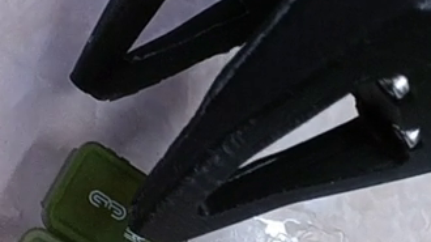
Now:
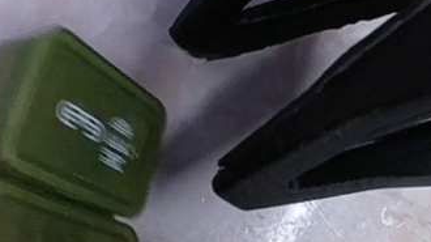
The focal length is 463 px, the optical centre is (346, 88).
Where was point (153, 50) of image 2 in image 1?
[63, 110]
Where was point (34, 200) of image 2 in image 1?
moved
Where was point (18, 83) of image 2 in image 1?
moved
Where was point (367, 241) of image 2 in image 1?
out of view
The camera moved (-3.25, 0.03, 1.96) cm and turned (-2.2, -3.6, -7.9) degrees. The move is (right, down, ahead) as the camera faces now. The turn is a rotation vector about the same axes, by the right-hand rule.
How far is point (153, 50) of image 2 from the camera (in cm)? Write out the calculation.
Match in image 1: (63, 110)
Lens distortion: too large to triangulate
Depth by eye ≈ 12.2 cm
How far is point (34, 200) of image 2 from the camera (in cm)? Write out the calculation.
Match in image 1: it moved, so can't triangulate
Depth by eye ≈ 7.0 cm
